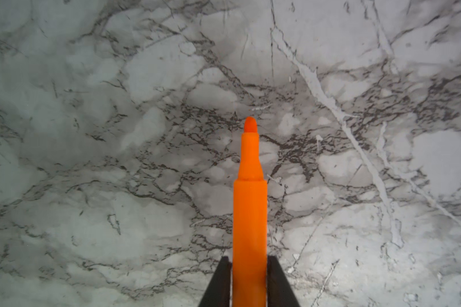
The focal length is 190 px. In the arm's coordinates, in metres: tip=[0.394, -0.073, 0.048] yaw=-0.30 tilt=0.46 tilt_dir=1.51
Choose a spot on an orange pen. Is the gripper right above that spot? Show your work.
Orange pen: pixel (250, 184)
Where the gripper would land: (246, 265)
Offset right in the picture ≈ 0.003 m
Offset up in the picture ≈ 0.040 m
Picture right, in the arm's axes = (cos(yaw), sin(yaw)) = (cos(-0.30), sin(-0.30)) = (0.955, -0.296)
Picture up, in the arm's axes = (-sin(yaw), cos(yaw)) = (0.296, 0.955)
Move = offset right * picture right + offset up * picture up = 0.003 * (0.955, -0.296) + 0.040 * (0.296, 0.955) = (0.015, 0.037) m
Goal = tip + move = (0.394, -0.073) + (0.015, 0.037) = (0.409, -0.036) m
Length of the move = sqrt(0.015^2 + 0.037^2) = 0.040 m
Lined up (within 0.02 m)? 0.040 >= 0.02, so no
